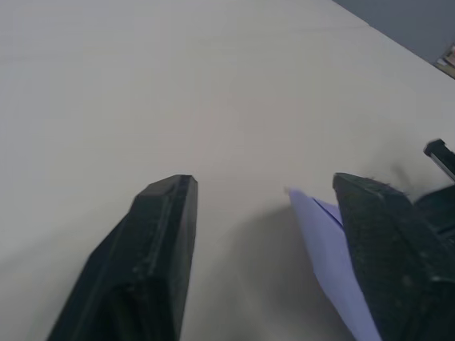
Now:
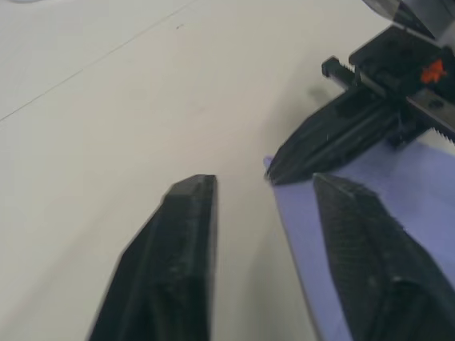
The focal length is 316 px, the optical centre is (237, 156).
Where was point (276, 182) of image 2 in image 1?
moved
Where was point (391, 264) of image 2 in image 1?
on the gripper
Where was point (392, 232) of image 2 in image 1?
on the gripper
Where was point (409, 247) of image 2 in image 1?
on the gripper
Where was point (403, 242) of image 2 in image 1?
on the gripper
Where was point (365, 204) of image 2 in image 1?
on the gripper
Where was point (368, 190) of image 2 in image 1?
on the gripper
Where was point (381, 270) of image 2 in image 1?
on the gripper
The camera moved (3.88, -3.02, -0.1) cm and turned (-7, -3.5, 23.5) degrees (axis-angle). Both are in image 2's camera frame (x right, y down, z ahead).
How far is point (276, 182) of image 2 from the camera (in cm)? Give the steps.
In image 1: it moved, so can't triangulate
Estimated depth: about 17.0 cm
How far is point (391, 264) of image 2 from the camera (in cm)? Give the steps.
In image 1: it moves with the camera, so can't triangulate
Estimated depth: about 5.9 cm
